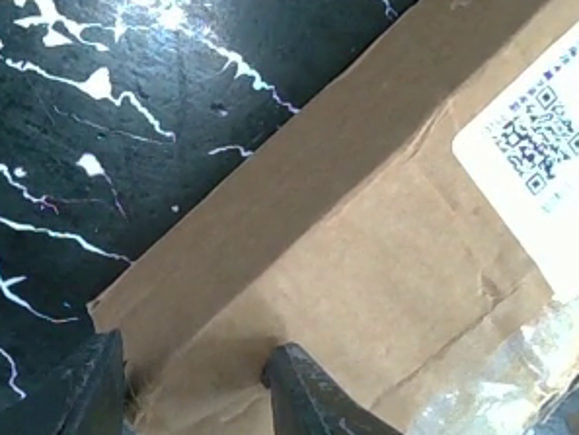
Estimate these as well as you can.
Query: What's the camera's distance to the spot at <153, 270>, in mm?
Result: ~180 millimetres
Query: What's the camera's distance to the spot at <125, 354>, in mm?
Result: ~157 millimetres
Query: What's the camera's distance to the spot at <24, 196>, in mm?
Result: ~195 millimetres
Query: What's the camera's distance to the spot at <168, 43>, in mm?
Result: ~201 millimetres
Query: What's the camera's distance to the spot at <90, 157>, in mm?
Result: ~199 millimetres
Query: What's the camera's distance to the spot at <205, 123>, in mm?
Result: ~208 millimetres
